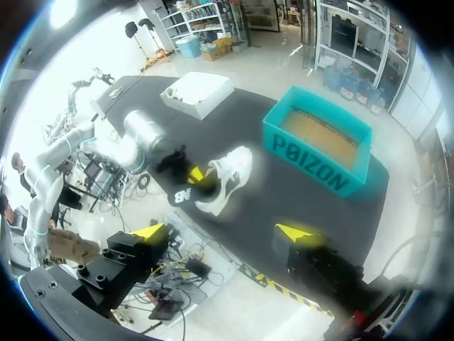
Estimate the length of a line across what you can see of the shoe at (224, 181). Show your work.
Real span ≈ 26.3 cm
Opposite edges: (213, 214), (236, 148)
Apparent span = sqrt((236 - 213)^2 + (214 - 148)^2) = 70 px
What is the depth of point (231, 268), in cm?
99.9
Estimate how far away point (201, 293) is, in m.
0.883
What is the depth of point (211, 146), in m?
0.666
